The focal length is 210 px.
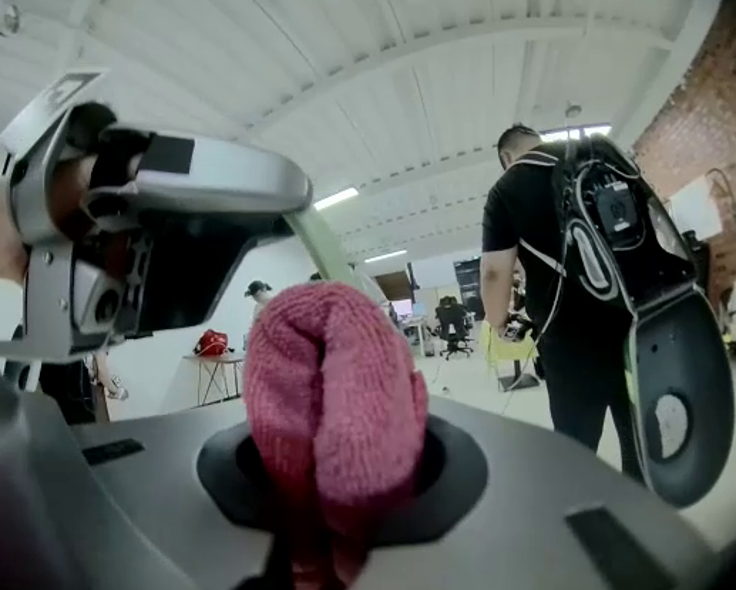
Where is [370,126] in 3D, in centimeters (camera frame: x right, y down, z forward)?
(6.8, -179.1, 190.6)

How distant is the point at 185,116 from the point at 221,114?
0.356m

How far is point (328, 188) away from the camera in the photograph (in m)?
2.957

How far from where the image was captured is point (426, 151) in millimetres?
2426

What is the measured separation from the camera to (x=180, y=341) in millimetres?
1892

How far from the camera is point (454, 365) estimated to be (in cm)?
345.4

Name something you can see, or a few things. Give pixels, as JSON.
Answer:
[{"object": "bunched pink cloth", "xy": [330, 412]}, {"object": "green stem", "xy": [319, 242]}]

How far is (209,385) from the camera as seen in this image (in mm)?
2108

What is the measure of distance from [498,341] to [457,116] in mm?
2430

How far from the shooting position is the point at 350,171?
265.7 cm

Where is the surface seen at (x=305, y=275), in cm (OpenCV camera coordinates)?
(-129.3, -39.1, 429.7)

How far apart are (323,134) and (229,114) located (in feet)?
3.247

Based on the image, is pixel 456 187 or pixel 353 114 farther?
pixel 456 187

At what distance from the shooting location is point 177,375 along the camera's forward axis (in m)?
1.783

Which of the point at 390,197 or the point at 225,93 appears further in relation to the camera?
the point at 390,197

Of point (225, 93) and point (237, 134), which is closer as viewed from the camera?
point (225, 93)

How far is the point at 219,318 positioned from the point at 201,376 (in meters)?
0.779

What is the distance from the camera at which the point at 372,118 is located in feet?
5.963
